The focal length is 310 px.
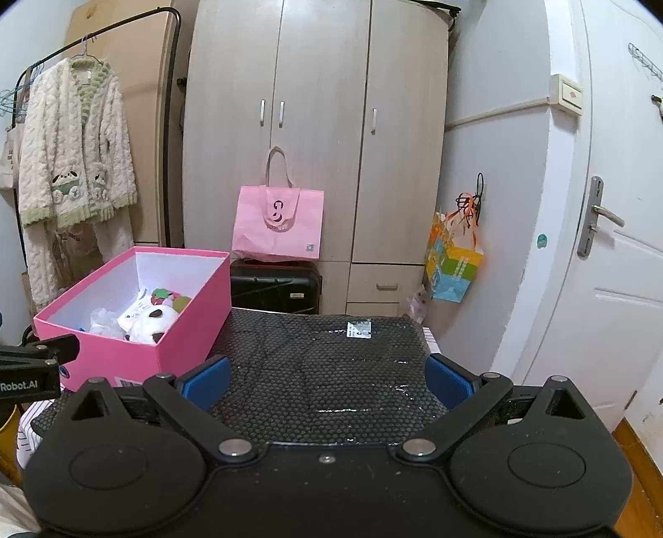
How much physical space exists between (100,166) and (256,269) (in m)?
0.77

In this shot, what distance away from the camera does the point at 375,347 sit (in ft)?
1.53

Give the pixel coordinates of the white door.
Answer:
(602, 248)

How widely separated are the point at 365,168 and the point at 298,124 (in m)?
0.31

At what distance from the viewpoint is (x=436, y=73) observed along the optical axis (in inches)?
41.54

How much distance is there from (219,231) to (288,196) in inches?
12.63

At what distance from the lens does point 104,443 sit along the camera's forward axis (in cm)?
4.6

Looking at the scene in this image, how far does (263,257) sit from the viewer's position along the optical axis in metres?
1.09

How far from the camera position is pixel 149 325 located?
1.013 feet

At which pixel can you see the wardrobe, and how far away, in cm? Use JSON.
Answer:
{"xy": [318, 123], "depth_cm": 108.8}

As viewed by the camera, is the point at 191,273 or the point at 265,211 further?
the point at 265,211

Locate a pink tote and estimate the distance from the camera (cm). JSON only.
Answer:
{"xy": [278, 224], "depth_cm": 108.5}

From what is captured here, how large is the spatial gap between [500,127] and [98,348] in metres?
1.06

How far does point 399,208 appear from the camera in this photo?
124.9cm

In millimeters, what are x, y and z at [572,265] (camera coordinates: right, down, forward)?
(649, -21, 656)

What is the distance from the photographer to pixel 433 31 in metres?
0.98

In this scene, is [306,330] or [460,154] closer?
[306,330]

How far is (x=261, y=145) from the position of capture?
1.09 m

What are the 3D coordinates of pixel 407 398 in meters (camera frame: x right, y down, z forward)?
(0.099, 0.164, 0.366)

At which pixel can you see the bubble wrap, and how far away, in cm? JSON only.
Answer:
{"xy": [331, 365], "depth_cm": 42.3}

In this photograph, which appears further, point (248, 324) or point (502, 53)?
point (502, 53)

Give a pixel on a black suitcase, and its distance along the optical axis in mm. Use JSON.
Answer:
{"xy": [276, 288], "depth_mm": 1053}

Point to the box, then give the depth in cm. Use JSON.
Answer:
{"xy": [172, 341], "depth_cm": 28.4}
